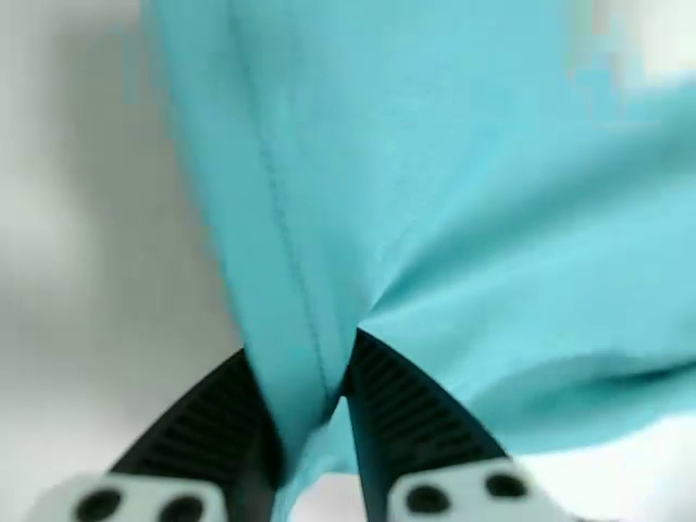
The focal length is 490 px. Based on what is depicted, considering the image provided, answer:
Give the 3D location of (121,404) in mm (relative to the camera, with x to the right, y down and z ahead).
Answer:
(-77, 49, 170)

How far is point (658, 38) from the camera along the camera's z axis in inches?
4.66

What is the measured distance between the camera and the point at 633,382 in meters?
0.188

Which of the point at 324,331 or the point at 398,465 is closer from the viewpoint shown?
the point at 398,465

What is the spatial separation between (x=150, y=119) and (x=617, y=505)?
0.850 ft

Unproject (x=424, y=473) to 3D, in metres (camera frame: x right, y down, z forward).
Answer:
(0.013, 0.035, 0.080)

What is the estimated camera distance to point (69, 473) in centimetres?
18.7

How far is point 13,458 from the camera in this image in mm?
180

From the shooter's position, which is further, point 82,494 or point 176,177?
point 176,177

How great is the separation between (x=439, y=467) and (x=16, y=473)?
0.591ft

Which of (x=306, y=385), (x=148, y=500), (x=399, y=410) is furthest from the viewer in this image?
(x=306, y=385)

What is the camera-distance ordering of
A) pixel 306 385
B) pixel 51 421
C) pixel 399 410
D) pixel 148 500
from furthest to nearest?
pixel 51 421, pixel 306 385, pixel 399 410, pixel 148 500

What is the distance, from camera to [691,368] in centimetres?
18.5

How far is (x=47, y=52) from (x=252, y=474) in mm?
100

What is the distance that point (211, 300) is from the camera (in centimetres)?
14.9

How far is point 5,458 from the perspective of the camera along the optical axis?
180 mm

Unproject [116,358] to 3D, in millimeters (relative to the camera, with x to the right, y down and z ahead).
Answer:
(-74, 31, 159)

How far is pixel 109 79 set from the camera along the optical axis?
11.3cm

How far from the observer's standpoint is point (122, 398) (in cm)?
16.9

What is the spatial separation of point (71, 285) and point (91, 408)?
5.2 centimetres

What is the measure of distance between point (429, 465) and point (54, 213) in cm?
11.2

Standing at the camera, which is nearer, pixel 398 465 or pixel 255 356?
pixel 398 465

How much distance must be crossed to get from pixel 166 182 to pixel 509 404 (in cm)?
14.1
